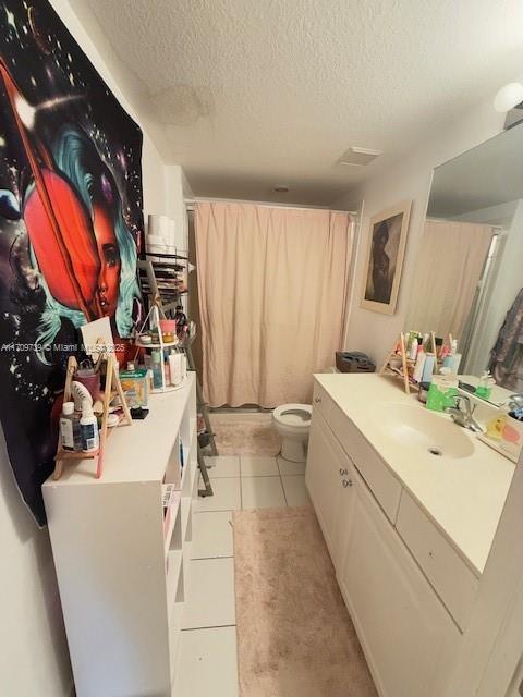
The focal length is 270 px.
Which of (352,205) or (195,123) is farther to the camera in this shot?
(352,205)

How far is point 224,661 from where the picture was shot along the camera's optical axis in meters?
1.02

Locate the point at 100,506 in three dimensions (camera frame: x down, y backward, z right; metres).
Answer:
(0.40, -0.67, -0.40)

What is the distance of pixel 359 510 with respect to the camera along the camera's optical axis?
3.46ft

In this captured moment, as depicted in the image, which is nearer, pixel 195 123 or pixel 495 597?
pixel 495 597

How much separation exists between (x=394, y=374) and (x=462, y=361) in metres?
0.40

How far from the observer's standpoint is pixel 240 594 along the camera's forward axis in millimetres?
1229

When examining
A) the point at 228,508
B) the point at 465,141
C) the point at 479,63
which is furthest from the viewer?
the point at 228,508

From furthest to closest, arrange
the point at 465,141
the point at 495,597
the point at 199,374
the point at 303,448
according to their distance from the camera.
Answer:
the point at 199,374
the point at 303,448
the point at 465,141
the point at 495,597

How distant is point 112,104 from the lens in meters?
0.99

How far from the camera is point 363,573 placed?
39.2 inches

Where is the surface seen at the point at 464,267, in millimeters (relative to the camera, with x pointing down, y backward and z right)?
(-374, -1240, 935)

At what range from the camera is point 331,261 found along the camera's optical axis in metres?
2.30

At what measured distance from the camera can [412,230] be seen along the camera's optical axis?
1599 mm

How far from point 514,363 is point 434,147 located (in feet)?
3.89

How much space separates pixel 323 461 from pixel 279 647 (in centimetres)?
74

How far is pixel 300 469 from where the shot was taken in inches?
80.5

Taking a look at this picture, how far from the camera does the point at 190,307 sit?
2.58 metres

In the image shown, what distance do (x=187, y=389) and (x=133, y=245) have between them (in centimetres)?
68

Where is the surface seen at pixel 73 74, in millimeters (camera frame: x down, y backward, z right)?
(-773, -760, -530)

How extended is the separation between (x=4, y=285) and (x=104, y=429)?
0.39 m

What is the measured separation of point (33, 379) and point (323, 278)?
2.11m

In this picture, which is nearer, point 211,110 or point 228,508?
point 211,110
